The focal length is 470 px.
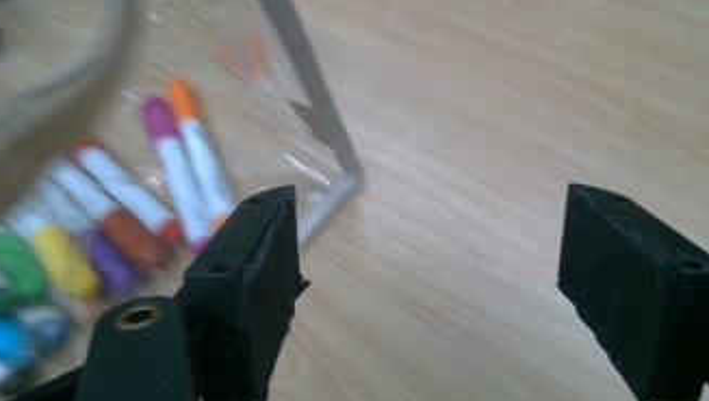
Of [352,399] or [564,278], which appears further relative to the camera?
[352,399]

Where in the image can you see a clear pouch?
(289, 44)

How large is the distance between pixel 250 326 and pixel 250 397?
0.012 m

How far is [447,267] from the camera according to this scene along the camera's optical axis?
246mm

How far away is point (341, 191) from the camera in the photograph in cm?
27.3

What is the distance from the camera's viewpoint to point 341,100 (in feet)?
1.038

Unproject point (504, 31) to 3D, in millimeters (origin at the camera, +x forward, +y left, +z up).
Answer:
(328, -108, 122)

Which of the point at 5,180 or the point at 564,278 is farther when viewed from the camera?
the point at 5,180

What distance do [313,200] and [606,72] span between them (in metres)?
0.208

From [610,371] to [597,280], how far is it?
15.6 centimetres

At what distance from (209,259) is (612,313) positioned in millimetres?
70

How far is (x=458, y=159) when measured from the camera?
0.279 meters

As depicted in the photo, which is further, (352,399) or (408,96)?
(408,96)

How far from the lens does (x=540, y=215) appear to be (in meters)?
0.253

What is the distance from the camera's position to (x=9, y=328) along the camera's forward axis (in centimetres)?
24.8

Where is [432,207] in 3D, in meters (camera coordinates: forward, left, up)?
(0.266, -0.045, -0.004)

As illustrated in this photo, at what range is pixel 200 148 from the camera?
0.954 ft

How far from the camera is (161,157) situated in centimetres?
29.1
